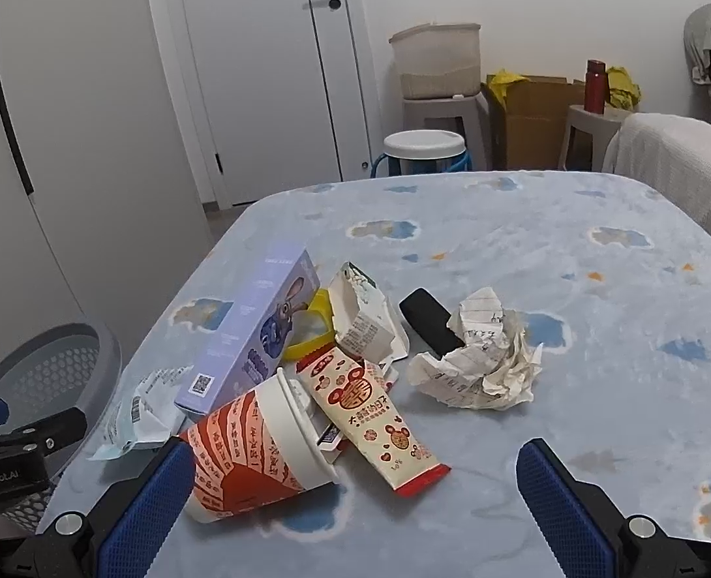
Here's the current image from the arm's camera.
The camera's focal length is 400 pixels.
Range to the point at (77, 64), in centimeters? The point at (77, 64) appears at a camera distance of 55.9 cm.
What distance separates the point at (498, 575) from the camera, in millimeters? The point at (498, 575) is at a depth of 151 mm.
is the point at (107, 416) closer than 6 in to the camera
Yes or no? No
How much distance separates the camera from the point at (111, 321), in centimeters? The point at (111, 321) lies at roughly 70.1 cm from the camera.
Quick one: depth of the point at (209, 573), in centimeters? The z-distance from the camera to the point at (209, 573) is 16.9 cm.
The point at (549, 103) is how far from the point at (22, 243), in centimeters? Straight-line distance, the point at (22, 243) to the point at (549, 103): 162.6 cm.
